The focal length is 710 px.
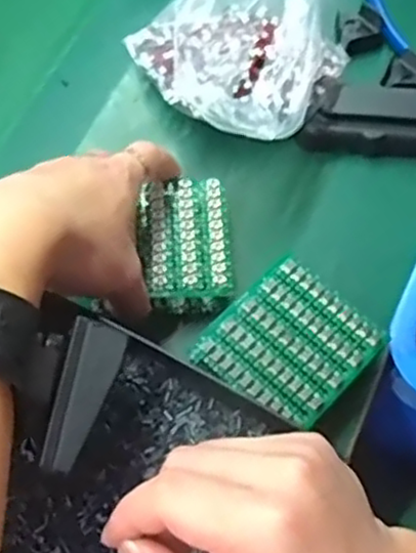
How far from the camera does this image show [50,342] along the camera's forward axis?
0.31m

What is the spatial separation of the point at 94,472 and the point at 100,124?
0.26m

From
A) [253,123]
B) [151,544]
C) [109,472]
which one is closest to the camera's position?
[151,544]

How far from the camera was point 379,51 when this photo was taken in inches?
21.70

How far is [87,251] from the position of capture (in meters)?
0.34

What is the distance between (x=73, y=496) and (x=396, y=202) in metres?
0.30

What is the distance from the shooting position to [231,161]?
0.52 meters

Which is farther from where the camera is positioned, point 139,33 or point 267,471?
point 139,33

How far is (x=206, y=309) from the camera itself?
445mm

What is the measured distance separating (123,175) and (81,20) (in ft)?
0.80

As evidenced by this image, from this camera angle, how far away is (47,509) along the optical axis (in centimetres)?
35.3

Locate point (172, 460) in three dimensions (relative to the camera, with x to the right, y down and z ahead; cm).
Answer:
(-1.4, 7.5, 28.6)

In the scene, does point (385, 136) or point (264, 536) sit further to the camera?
point (385, 136)

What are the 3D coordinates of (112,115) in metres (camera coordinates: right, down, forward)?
(-0.069, -0.116, 0.519)

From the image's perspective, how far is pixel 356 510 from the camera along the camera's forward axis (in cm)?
28.9

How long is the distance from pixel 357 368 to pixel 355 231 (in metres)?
0.13

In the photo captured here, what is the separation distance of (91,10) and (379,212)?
0.28m

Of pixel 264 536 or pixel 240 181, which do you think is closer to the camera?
pixel 264 536

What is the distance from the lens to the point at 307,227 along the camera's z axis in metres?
0.51

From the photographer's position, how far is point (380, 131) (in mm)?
496

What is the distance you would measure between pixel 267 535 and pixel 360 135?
0.33m

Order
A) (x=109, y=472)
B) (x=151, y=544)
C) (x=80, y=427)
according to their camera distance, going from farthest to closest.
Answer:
1. (x=109, y=472)
2. (x=80, y=427)
3. (x=151, y=544)

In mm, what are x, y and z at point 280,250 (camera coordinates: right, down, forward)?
(53, -19, 514)
